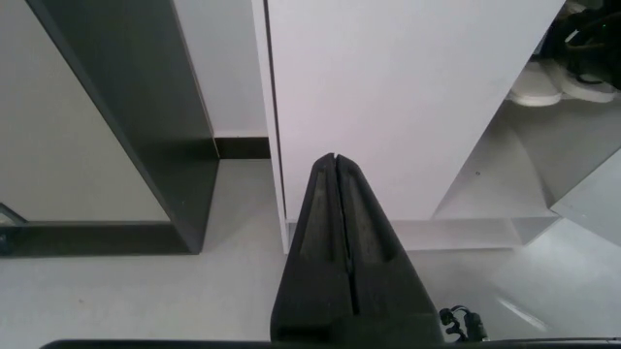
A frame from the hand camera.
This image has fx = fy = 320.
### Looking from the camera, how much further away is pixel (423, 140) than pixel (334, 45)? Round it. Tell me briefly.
The difference in camera distance, pixel (423, 140) minus pixel (334, 45), is 11 centimetres.

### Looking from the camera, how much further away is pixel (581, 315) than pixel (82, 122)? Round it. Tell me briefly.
The difference in camera distance, pixel (581, 315) minus pixel (82, 122), is 25 centimetres.

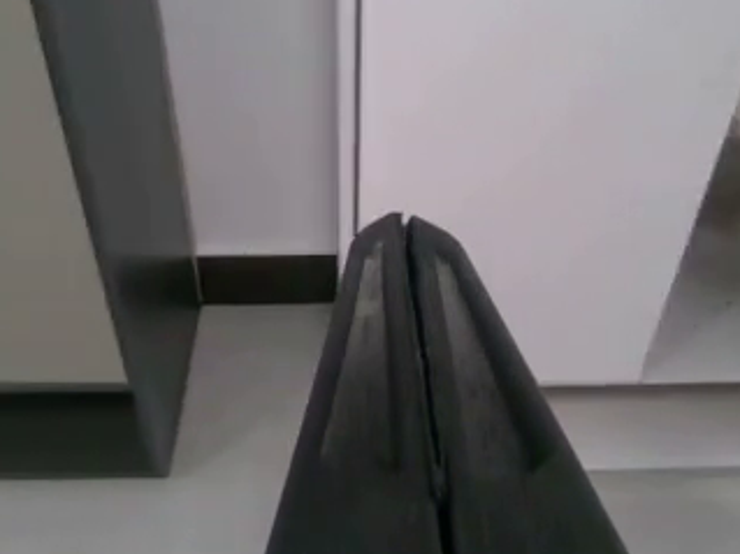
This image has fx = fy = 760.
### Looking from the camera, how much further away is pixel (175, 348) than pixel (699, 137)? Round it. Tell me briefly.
The difference in camera distance, pixel (175, 348) minus pixel (699, 137), is 29 centimetres.

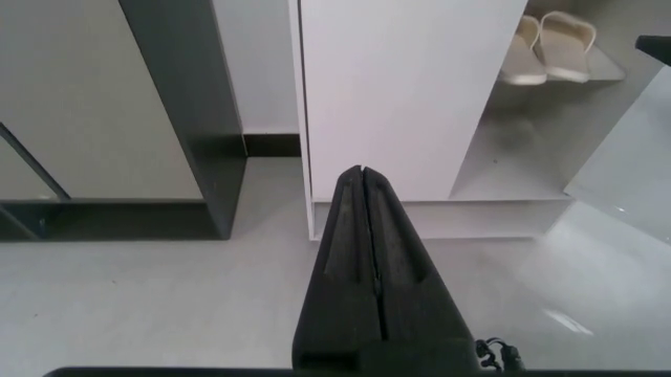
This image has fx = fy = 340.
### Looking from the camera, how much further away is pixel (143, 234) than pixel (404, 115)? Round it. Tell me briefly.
The difference in camera distance, pixel (143, 234) minus pixel (404, 115), is 25 centimetres.

